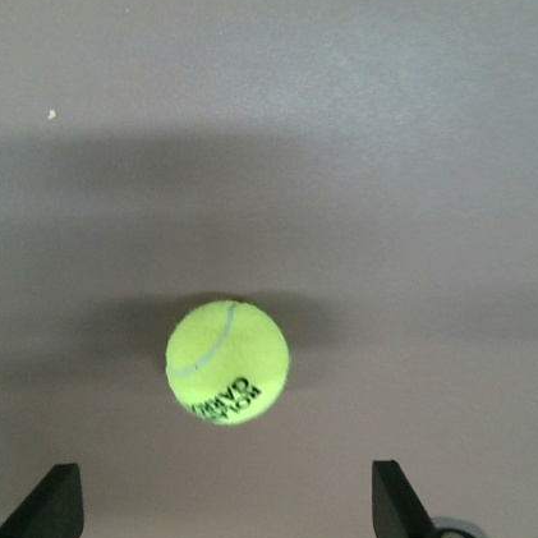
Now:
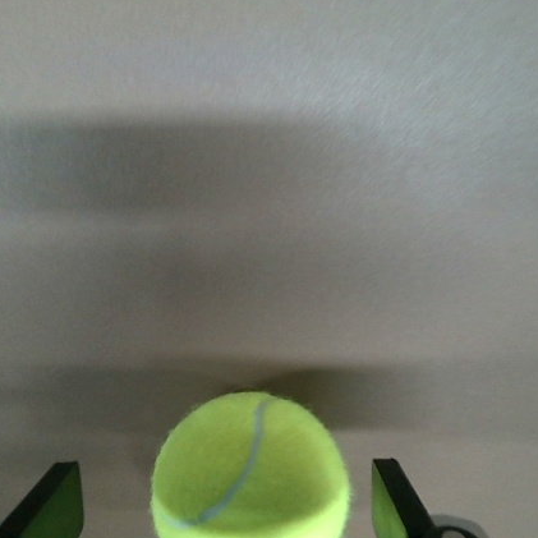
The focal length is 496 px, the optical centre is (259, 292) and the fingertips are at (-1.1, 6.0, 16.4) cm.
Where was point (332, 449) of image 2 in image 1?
[279, 333]
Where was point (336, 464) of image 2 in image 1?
[281, 341]
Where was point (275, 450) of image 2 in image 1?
[240, 328]
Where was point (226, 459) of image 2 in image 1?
[210, 334]
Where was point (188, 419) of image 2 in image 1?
[187, 316]
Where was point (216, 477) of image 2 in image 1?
[205, 343]
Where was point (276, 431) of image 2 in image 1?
[241, 319]
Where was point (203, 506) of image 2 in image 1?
[197, 360]
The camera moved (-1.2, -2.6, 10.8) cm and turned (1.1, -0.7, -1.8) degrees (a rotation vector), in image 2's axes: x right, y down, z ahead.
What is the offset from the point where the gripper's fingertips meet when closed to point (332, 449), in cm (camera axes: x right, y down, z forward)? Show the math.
Match in image 1: (279, 333)
Lens distortion: small
With the camera's turn undone = (279, 333) rotated by (-1.1, 0.7, 1.8) degrees = (284, 343)
Parallax in y = 343 - 449 = -106 px
Pixels from centre = 343 - 292 = 51 px
Depth = (focal length * move down - pixels from centre * move ahead) / parallax = (496 * (-2.6) - 51 * 10.8) / (-106) = (-1289.6 - 550.8) / (-106) = -1840.4 / (-106) = 17.4 cm
Right of the camera = (x - centre x) * depth / focal length = (332 - 259) * 17.4 / 496 = 2.6 cm
Down from the camera = (y - centre y) * depth / focal length = (449 - 292) * 17.4 / 496 = 5.5 cm
Offset = (right, down, depth) - fingertips = (2.6, 5.5, 17.4) - (-1.1, 6.0, 16.4) = (3.7, -0.5, 1.0) cm
Is that point where the fingertips would close? maybe
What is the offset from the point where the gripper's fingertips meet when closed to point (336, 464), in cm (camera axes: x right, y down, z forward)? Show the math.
Match in image 1: (281, 341)
Lens distortion: small
With the camera's turn undone = (281, 341) rotated by (-1.1, 0.7, 1.8) degrees = (285, 351)
Parallax in y = 351 - 464 = -113 px
Pixels from centre = 351 - 292 = 59 px
Depth = (focal length * move down - pixels from centre * move ahead) / parallax = (496 * (-2.6) - 59 * 10.8) / (-113) = (-1289.6 - 637.2) / (-113) = -1926.8 / (-113) = 17.1 cm
Right of the camera = (x - centre x) * depth / focal length = (336 - 259) * 17.1 / 496 = 2.7 cm
Down from the camera = (y - centre y) * depth / focal length = (464 - 292) * 17.1 / 496 = 5.9 cm
Offset = (right, down, depth) - fingertips = (2.7, 5.9, 17.1) - (-1.1, 6.0, 16.4) = (3.8, -0.1, 0.7) cm
Is that point where the fingertips would close? maybe
